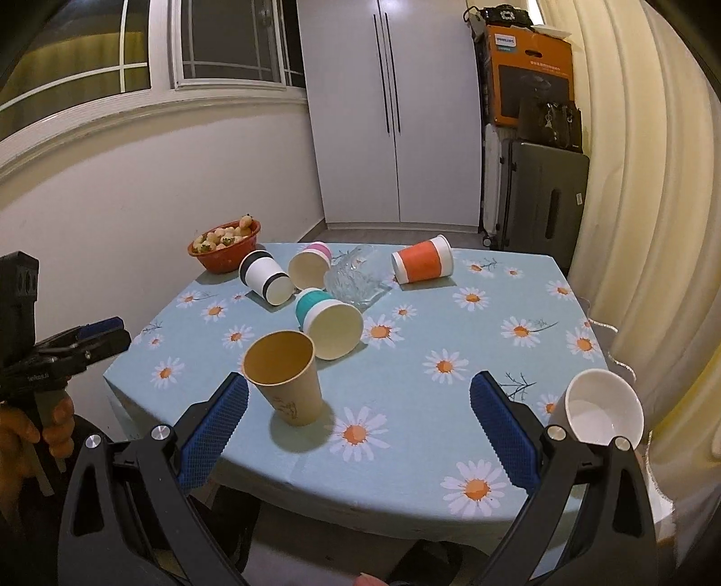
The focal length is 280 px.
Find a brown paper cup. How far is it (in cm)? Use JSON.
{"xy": [279, 363], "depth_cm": 27.6}
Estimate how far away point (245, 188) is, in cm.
108.4
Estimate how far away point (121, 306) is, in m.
0.58
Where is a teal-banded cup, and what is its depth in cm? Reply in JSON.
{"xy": [331, 322], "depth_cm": 32.5}
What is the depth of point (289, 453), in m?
0.24
